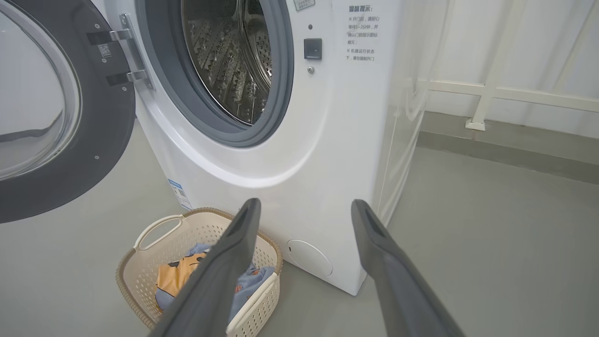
Query: Where in the image do you see the drum, and how far from the camera (in cm)?
Result: (234, 56), 64.2 cm
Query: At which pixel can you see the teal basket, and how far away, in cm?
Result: I can't see the teal basket here.
Query: Which is closer to where the photo was taken from, the basket or the surface at (334, 71)?
Result: Looks like the surface at (334, 71).
